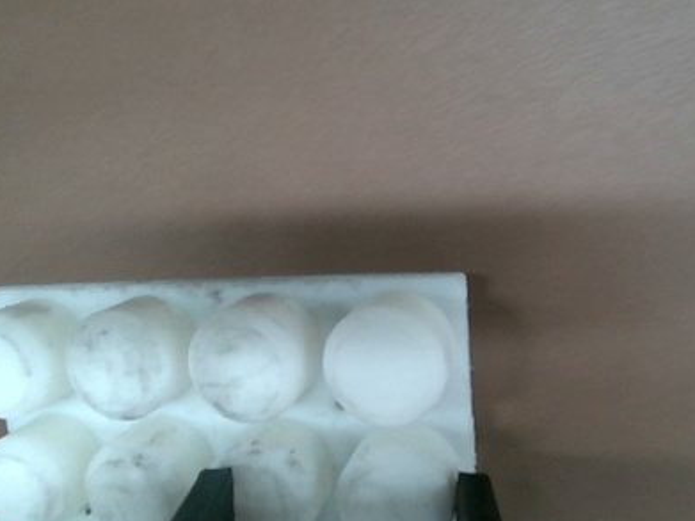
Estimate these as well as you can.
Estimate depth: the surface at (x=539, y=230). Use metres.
0.17 m
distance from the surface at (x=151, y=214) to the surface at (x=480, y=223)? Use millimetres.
97 mm
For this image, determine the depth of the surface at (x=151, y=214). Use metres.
0.21 m
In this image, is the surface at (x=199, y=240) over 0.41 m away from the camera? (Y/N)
N
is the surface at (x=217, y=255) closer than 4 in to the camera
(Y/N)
N
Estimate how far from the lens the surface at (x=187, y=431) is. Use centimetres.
17 cm
